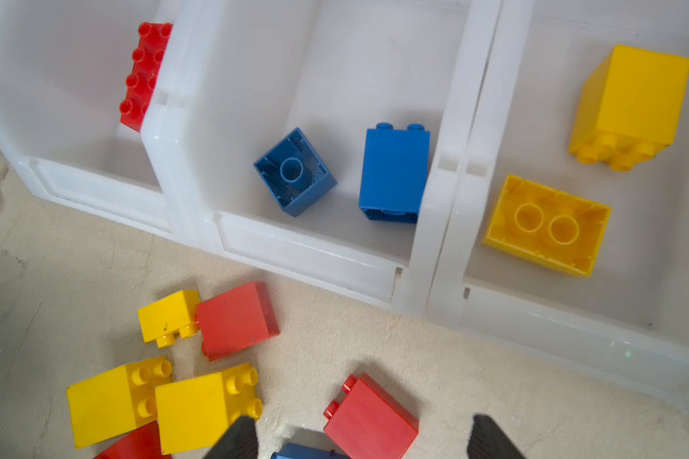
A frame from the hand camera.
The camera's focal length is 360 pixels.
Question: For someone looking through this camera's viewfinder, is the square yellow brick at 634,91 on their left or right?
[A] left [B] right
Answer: [B] right

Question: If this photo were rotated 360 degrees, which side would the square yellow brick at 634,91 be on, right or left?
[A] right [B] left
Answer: [A] right

